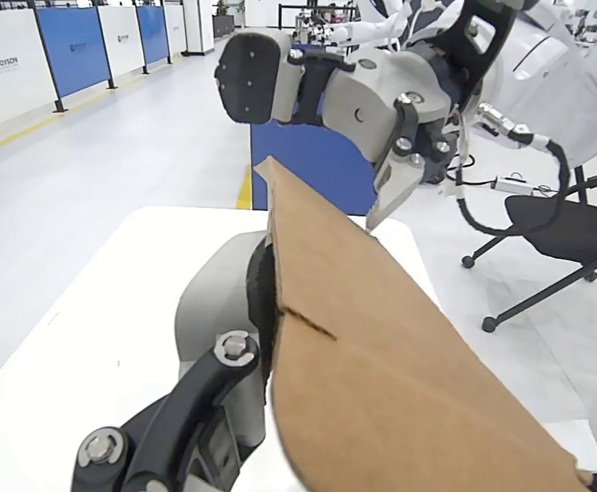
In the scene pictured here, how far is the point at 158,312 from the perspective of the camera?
1.748ft

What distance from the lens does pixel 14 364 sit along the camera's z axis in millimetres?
434

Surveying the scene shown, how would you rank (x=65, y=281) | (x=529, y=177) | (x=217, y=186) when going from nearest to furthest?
1. (x=65, y=281)
2. (x=217, y=186)
3. (x=529, y=177)

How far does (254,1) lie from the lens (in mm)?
6719

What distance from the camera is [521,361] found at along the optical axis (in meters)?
1.358

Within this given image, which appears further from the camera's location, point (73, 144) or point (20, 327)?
point (73, 144)

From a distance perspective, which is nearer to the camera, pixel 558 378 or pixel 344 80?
pixel 344 80

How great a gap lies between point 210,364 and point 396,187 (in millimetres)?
148

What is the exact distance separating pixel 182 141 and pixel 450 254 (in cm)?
248.1

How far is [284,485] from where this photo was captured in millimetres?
339

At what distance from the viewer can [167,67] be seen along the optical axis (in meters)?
6.066

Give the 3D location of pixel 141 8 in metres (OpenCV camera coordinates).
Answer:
(-2.240, -3.407, 5.210)

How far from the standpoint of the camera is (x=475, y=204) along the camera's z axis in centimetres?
248.1

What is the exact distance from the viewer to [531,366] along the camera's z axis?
133.8 cm

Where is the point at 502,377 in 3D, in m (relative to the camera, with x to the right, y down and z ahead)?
(0.718, 0.462, 1.293)

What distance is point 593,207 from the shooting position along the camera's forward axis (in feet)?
5.007

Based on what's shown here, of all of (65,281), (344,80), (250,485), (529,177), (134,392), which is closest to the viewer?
(344,80)

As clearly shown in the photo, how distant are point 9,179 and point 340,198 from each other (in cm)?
242.1

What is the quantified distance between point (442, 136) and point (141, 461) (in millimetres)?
223

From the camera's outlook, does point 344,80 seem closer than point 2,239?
Yes

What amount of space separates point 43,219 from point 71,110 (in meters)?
2.508

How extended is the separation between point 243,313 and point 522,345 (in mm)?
1632

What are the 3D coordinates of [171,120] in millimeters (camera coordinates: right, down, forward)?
(-1316, -1311, 3814)
